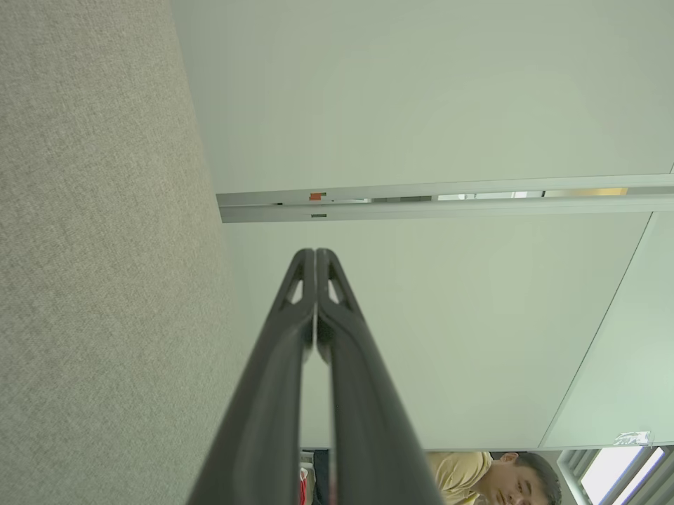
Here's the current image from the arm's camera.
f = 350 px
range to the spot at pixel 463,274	900 mm.
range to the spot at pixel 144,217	244 mm.
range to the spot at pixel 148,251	247 mm.
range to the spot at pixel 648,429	1286 mm.
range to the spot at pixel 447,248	855 mm.
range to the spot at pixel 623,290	952 mm.
